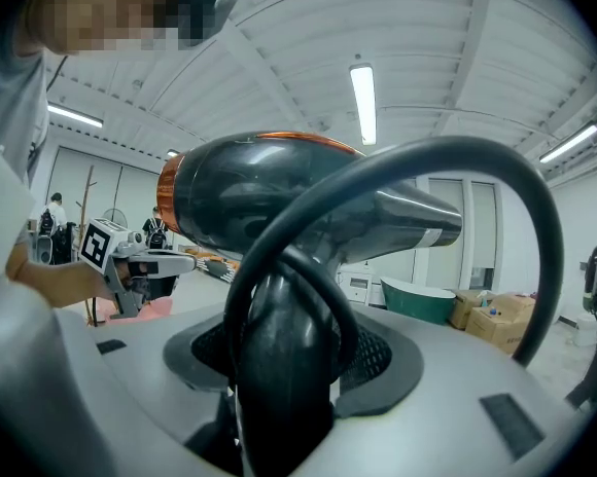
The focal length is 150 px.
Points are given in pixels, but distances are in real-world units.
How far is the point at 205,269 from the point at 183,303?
2.04 meters

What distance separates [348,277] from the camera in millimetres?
2419

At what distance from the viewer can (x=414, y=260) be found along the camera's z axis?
2.52 m

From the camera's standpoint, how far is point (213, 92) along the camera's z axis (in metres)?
1.26

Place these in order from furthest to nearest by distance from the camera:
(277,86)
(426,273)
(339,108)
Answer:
1. (426,273)
2. (339,108)
3. (277,86)

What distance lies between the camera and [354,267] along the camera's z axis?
2.53 meters

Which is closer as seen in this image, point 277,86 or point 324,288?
point 324,288

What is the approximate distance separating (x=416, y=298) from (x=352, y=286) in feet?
3.15

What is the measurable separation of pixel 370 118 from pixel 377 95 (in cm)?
35.9

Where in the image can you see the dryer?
(272, 202)

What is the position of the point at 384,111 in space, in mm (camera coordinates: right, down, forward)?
(1085, -1558, 1460)

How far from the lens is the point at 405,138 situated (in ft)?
6.16

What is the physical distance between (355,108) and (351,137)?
2.005ft

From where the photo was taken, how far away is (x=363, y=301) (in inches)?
90.10

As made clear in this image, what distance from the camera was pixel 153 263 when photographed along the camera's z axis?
202mm

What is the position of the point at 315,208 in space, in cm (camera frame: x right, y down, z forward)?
(0.7, -1.2, 6.1)

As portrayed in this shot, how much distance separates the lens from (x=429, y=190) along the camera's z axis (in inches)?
93.53
